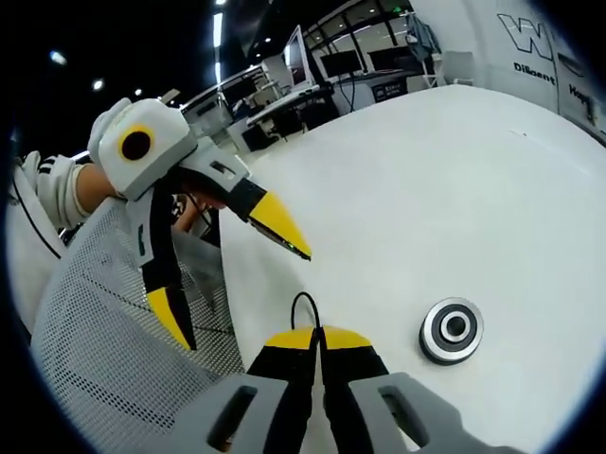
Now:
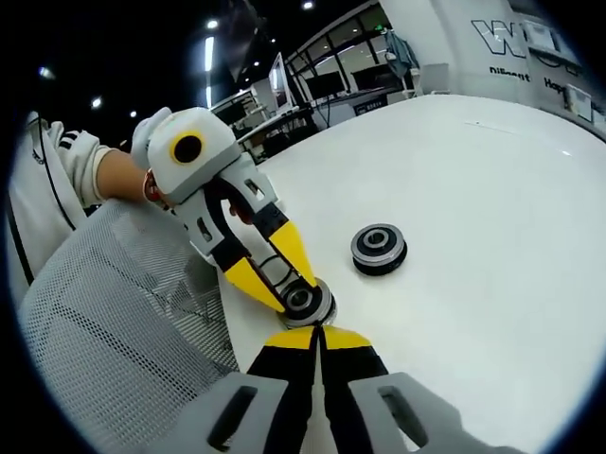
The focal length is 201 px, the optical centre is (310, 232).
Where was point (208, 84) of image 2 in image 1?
[217, 60]
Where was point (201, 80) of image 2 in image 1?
[210, 56]
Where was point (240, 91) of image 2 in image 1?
[251, 66]
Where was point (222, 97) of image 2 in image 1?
[231, 73]
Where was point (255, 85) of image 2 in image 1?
[266, 61]
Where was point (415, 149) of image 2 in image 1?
[468, 162]
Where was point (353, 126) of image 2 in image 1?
[383, 113]
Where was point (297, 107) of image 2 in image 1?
[317, 86]
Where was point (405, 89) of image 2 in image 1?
[426, 74]
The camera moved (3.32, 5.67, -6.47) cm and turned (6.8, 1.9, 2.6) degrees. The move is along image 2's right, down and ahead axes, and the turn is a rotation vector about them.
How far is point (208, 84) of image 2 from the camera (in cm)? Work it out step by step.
Same point in image 1: (217, 60)
Lens distortion: too large to triangulate
Depth ≈ 310.3 cm
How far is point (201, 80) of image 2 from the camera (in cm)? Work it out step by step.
Same point in image 1: (210, 56)
Lens distortion: too large to triangulate
Depth ≈ 283.2 cm
